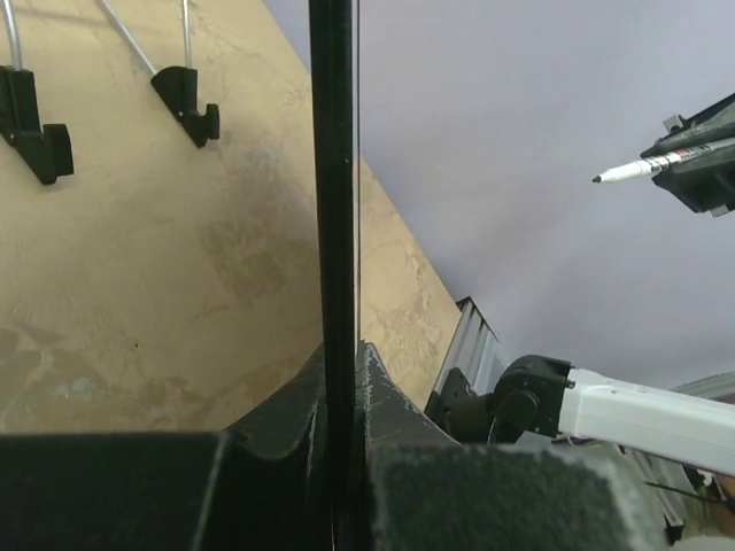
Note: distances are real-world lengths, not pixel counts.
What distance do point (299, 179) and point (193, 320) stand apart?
0.825 feet

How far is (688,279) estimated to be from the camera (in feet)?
2.138

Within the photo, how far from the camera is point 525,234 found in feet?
2.315

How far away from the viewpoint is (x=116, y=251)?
304 mm

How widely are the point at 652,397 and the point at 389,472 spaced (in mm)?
473

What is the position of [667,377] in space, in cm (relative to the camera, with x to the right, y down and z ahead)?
(47.6, 15.9, 72.0)

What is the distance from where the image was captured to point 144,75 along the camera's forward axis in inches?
15.67

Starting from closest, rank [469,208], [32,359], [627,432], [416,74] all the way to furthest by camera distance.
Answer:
[32,359]
[627,432]
[416,74]
[469,208]

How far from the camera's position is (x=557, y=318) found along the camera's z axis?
744 mm

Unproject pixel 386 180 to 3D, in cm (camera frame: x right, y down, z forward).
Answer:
(1.9, -16.3, 74.3)

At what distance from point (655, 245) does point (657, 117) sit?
17.9 cm

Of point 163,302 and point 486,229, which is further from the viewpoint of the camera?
point 486,229

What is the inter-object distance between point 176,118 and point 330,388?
15.58 inches

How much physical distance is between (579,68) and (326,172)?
0.649m

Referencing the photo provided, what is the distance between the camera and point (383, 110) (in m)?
0.699

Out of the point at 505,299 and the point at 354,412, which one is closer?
the point at 354,412

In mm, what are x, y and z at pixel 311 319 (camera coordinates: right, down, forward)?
(-61, 39, 436)

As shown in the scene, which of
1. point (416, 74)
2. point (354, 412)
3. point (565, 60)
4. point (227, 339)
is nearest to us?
point (354, 412)

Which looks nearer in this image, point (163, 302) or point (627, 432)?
point (163, 302)

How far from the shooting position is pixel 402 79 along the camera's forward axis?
0.672 metres

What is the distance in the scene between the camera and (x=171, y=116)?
1.323 feet

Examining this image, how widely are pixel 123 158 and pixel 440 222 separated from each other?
50.1cm

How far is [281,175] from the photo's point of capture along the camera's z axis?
1.648 feet
